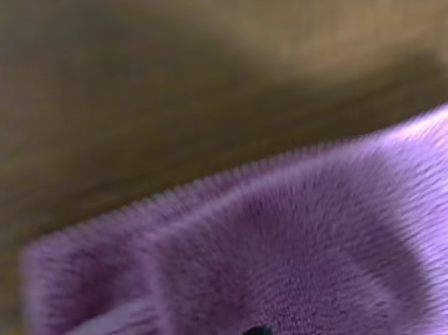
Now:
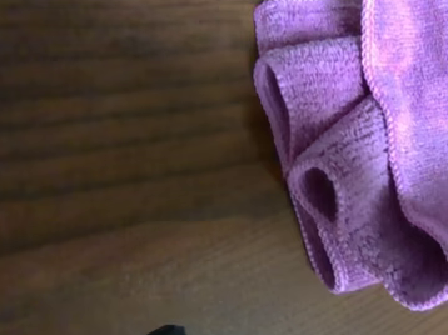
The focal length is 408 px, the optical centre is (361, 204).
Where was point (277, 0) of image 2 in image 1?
[58, 233]
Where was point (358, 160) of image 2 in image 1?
out of view
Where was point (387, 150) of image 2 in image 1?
out of view
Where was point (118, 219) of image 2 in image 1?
out of view
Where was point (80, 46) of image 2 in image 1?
out of view
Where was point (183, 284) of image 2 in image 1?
out of view
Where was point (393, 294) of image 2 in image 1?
out of view
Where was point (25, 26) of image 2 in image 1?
out of view
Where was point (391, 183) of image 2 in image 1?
out of view
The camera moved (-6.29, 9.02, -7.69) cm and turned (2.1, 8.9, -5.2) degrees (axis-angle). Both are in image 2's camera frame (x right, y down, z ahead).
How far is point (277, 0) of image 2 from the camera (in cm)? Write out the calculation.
In image 1: (58, 233)
Lens distortion: small
Corrected for the turn = (58, 233) rotated by (-2.1, -8.9, 5.2) degrees = (-57, 219)
Shift in x = -57 - 277 = -334 px
Pixels from centre = -57 - 361 = -418 px
Depth = (focal length * move right - pixels from centre * move ahead) / shift = (408 * (-6.29) - (-418) * (-7.69)) / (-334) = (-2566.32 - 3214.42) / (-334) = -5780.74 / (-334) = 17.3 cm
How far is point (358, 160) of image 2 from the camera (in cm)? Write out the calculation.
In image 1: out of view, so can't triangulate
Depth by eye: about 13.9 cm
